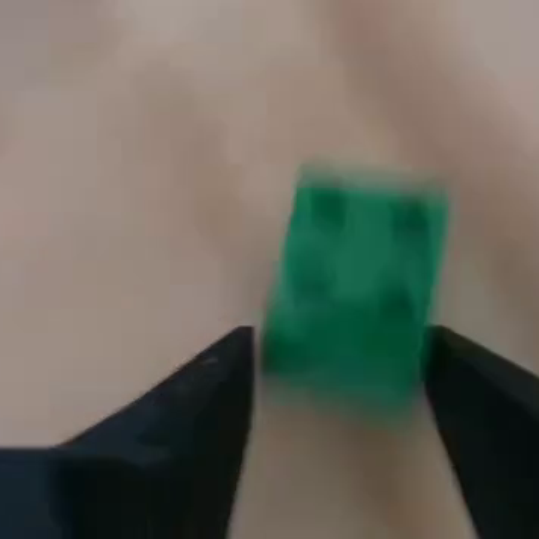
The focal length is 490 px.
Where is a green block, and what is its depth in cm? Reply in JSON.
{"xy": [345, 324], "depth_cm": 9.7}
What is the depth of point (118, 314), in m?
0.123
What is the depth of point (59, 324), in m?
0.124
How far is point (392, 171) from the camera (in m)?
0.124
